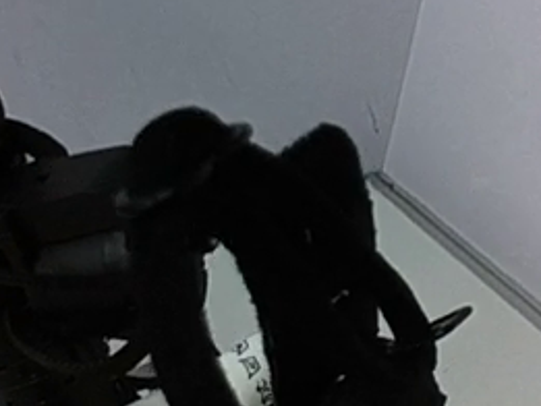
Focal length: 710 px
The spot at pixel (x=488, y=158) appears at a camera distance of 79.8 centimetres.
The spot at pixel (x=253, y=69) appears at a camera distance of 79.0 centimetres.
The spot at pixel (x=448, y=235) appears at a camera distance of 84.7 centimetres.
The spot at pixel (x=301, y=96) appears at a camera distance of 84.5 centimetres.
